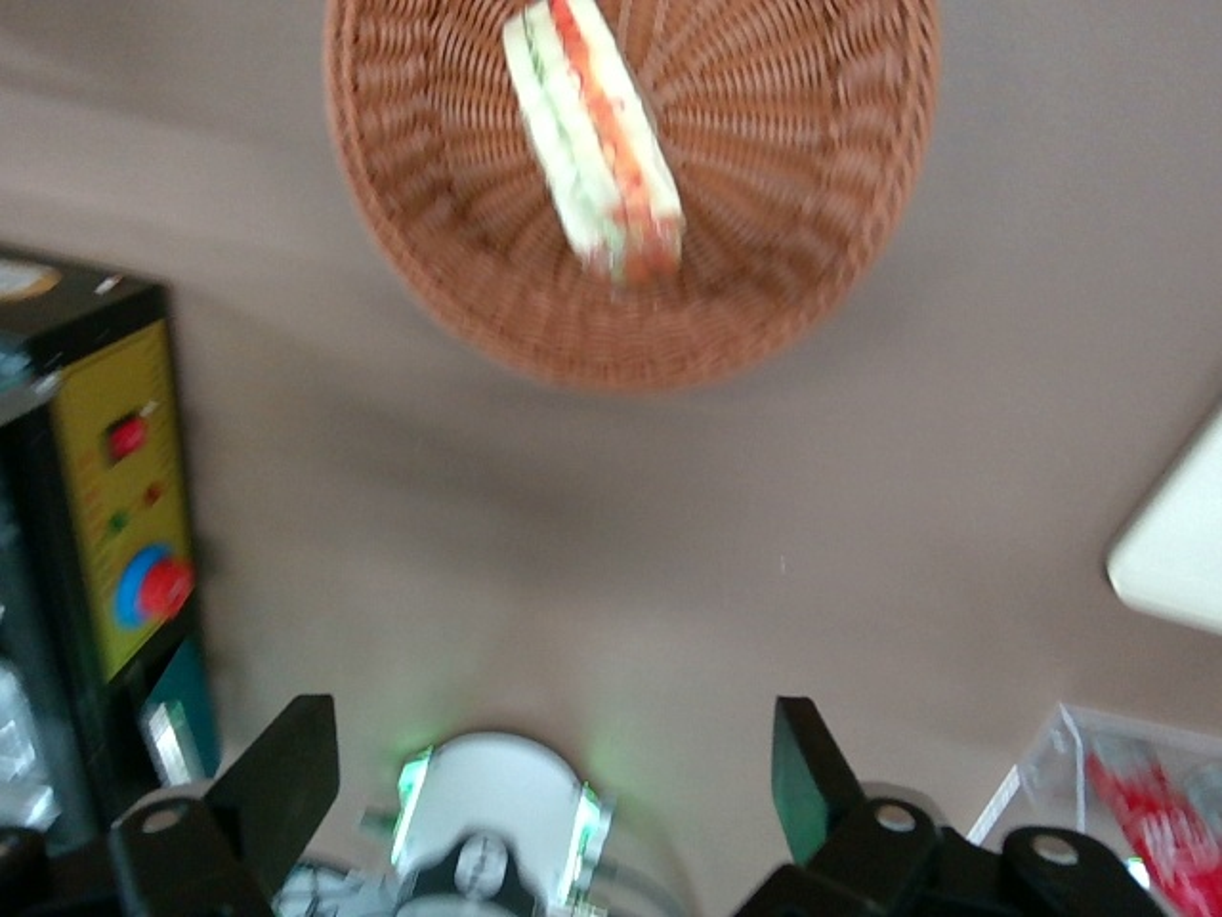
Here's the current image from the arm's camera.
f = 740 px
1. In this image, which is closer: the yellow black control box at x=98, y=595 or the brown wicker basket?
brown wicker basket
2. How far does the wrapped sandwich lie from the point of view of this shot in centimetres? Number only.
31.1
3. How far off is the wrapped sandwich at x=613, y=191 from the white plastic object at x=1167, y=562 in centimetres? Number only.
46.5
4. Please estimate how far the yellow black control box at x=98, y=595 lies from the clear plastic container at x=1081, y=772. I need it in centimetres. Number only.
72.7
